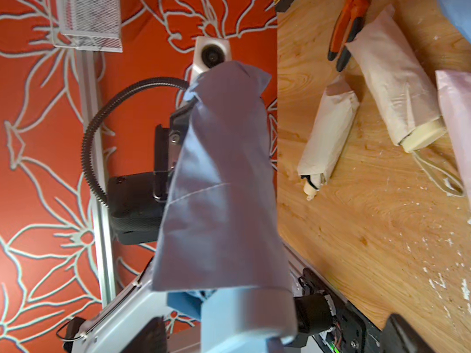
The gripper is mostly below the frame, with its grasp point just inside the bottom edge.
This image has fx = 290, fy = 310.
sideways move needed to align with the light blue sleeve at [221, 181]? No need to be exact. Reply in plain English.
The left-right offset of the light blue sleeve at [221, 181] with respect to the end effector is 3 centimetres left.

From this vantage point, how far off is the light blue sleeve at [221, 181]? No need to be exact. Reply in plain English.
The range from the camera to the light blue sleeve at [221, 181] is 14 centimetres.

Gripper frame: the light blue sleeve at [221, 181]'s up/down offset from the tool axis? No need to be exact. Reply in plain English.
Seen from the wrist camera, the light blue sleeve at [221, 181] sits off the gripper axis vertically, at 2 centimetres up.

